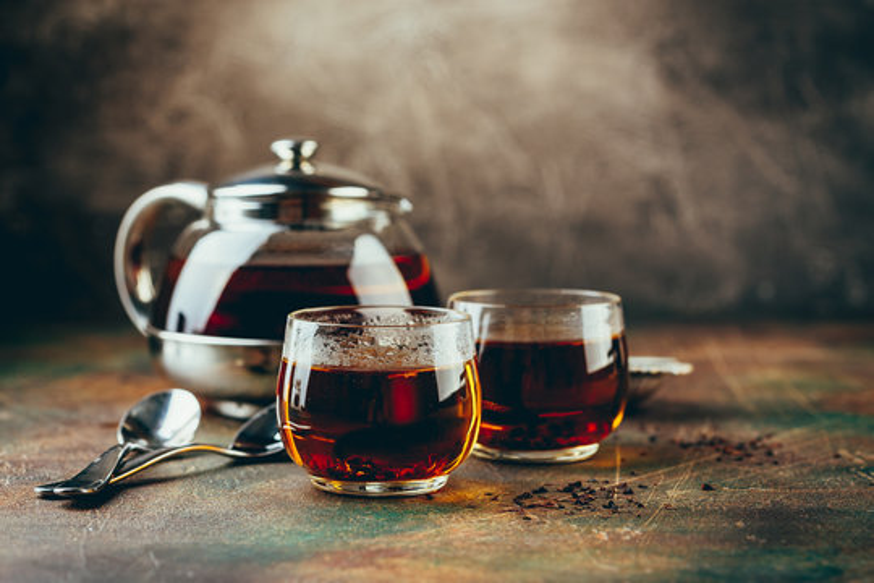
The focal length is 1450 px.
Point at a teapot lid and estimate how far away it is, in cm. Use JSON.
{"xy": [300, 177], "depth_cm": 73.4}
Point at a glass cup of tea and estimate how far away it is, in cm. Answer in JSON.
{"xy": [379, 397], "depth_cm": 59.8}
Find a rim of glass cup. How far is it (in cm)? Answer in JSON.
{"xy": [334, 310], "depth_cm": 64.6}
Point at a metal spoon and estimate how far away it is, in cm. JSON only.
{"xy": [238, 447], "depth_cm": 67.5}
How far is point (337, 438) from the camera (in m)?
0.600
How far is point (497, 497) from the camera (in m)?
0.615
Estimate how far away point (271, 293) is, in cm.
71.6
